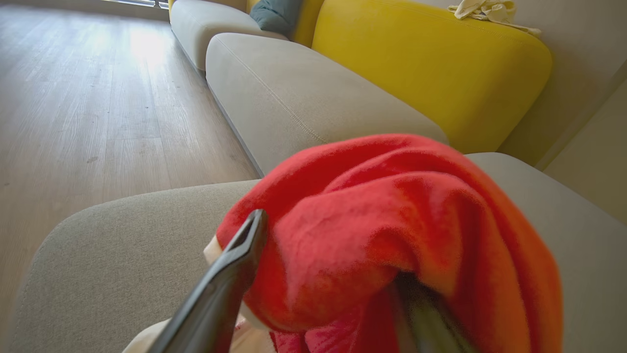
The camera sees the point at (204, 41) at a depth of 48.1 inches.
The real-world distance between the point at (565, 234) and the point at (316, 127) is approximately 20.0 inches.
The camera is separated from the point at (213, 64) by 42.3 inches.
The distance of the point at (204, 41) from the seat at pixel (122, 235) is about 50.5 inches.
